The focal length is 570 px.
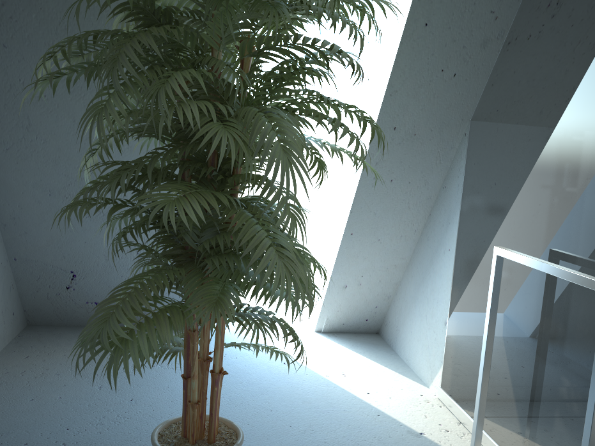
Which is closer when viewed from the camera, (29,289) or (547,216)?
(547,216)

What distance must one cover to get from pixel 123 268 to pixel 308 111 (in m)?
1.98

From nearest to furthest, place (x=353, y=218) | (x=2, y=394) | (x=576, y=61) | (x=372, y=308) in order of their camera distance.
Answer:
(x=576, y=61)
(x=2, y=394)
(x=353, y=218)
(x=372, y=308)

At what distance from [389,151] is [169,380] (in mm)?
1554

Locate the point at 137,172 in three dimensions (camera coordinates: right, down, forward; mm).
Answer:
(-412, -129, 1461)

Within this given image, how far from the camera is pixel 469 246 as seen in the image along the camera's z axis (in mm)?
2583

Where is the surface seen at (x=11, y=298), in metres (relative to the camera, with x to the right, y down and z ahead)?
(-1.58, 0.41, 3.12)

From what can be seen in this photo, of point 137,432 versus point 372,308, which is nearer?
point 137,432

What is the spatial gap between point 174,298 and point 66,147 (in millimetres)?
1171

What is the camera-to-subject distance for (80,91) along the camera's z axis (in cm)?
239

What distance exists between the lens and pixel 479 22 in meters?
2.32

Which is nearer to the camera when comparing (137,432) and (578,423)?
(578,423)

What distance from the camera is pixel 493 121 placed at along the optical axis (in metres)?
2.43

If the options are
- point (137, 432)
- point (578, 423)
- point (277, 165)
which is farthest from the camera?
point (137, 432)

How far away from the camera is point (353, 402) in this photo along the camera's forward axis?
2.69 m

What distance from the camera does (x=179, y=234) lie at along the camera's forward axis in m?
1.56

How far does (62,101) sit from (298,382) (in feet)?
5.67

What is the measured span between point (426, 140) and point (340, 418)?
135 cm

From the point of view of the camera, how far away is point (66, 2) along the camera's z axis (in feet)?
6.99

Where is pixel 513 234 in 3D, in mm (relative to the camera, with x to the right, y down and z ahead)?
(847, 44, 2225)

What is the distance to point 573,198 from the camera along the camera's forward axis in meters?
1.88

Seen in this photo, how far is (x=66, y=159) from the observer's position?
2.62 meters

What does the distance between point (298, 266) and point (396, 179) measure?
168cm
